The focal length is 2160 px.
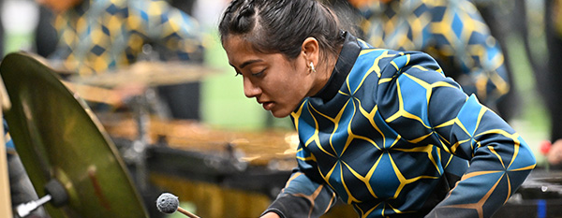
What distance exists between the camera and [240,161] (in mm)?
9764

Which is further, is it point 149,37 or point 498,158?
point 149,37

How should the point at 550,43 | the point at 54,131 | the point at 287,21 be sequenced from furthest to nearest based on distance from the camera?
the point at 550,43 → the point at 287,21 → the point at 54,131

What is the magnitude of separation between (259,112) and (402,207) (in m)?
17.3

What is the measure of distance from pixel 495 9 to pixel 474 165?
49.8 ft

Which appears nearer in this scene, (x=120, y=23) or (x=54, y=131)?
(x=54, y=131)

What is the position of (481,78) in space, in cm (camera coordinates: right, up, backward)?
(98, 15, -1056)

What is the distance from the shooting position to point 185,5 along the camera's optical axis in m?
21.1

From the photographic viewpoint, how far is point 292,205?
507cm

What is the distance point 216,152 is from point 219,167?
489mm

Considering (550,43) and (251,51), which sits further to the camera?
(550,43)

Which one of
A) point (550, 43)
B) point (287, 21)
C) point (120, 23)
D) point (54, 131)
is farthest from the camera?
point (550, 43)

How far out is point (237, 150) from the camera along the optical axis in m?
10.3

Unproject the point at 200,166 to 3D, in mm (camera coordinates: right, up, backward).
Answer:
(-386, -276, -10426)

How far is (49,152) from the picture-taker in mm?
4066

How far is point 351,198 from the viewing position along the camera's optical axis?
4.92 meters

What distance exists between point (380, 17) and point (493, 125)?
696 cm

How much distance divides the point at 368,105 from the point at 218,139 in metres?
6.86

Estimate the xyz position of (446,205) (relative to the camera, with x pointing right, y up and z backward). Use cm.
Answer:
(33, -19, -430)

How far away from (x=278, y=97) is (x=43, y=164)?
772mm

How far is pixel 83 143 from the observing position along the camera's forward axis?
148 inches

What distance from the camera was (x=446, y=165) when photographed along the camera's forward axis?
4796 millimetres

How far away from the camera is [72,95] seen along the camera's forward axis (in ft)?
12.3
